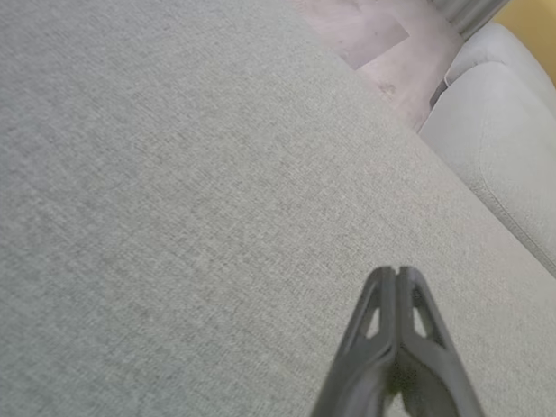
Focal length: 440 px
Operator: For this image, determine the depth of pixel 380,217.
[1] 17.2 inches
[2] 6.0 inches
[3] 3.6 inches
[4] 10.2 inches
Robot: 4
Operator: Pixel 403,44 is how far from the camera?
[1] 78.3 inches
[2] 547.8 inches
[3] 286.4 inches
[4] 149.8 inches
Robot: 1
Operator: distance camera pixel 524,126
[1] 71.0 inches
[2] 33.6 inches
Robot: 2
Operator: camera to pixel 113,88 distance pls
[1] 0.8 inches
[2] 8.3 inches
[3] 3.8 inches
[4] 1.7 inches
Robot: 2
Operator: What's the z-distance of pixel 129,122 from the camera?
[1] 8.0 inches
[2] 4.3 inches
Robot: 1
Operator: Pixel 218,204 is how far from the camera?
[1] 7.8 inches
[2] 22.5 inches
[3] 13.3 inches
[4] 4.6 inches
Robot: 1
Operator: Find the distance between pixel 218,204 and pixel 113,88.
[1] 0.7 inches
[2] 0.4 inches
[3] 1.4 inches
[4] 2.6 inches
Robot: 4
